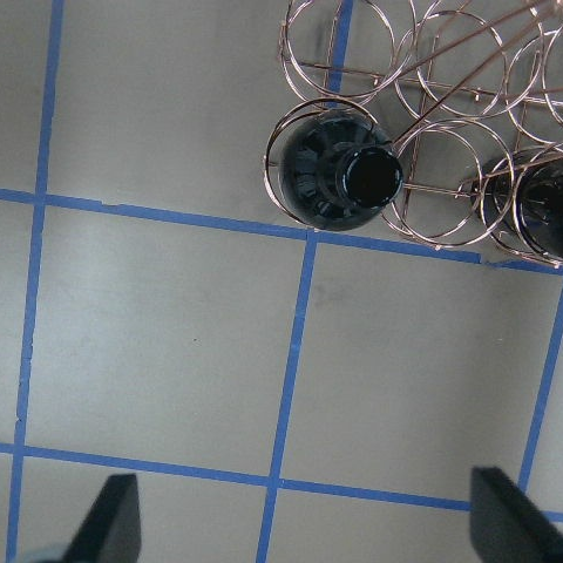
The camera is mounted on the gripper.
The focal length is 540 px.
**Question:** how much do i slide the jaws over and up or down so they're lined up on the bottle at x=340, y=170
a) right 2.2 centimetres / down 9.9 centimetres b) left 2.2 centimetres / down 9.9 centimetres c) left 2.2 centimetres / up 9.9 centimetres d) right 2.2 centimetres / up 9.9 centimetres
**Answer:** d

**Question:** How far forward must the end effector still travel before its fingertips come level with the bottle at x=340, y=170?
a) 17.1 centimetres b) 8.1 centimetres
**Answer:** b

